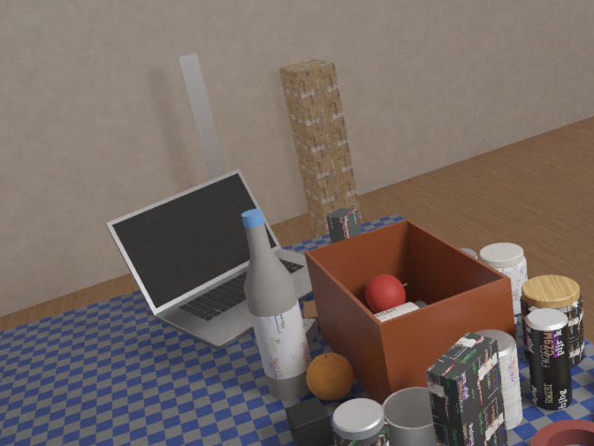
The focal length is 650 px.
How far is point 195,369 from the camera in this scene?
1154 millimetres

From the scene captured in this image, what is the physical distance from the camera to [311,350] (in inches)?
44.61

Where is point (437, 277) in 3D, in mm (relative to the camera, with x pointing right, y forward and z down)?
(238, 1092, 92)

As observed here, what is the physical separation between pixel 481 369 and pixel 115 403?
0.650 meters

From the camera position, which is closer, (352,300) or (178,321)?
(352,300)

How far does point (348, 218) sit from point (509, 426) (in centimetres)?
44.8

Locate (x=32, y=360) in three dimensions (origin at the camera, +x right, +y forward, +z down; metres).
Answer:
(-0.527, 1.310, 0.274)

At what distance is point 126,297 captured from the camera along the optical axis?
1.505m

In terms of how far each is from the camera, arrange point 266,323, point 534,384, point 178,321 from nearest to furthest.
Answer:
point 534,384 → point 266,323 → point 178,321

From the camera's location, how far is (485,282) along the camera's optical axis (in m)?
0.939

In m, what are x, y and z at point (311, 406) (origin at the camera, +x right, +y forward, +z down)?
(0.020, 0.905, 0.256)

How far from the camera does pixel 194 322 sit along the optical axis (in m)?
1.296

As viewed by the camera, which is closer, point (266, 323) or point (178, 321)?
point (266, 323)

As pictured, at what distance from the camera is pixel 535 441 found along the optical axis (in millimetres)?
791

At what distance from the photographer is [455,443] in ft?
2.426

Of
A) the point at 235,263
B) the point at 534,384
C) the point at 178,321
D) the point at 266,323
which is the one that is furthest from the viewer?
the point at 235,263

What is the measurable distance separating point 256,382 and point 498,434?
1.398ft

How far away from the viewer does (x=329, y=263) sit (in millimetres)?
1122

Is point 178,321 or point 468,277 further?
point 178,321

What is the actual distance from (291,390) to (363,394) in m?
0.112

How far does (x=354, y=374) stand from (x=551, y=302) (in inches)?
12.68

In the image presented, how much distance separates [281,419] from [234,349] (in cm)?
24.4

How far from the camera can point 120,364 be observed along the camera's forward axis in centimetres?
122.5
